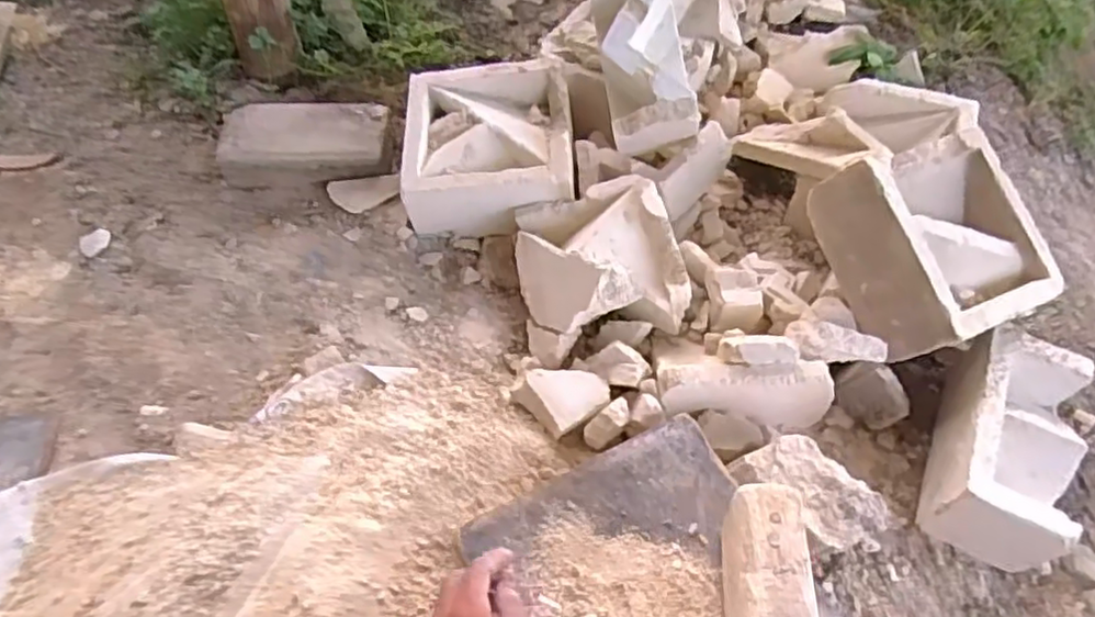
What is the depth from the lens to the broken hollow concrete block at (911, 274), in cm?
79.2
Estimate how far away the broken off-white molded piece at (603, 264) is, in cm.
82.0
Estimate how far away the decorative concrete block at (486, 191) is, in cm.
92.5
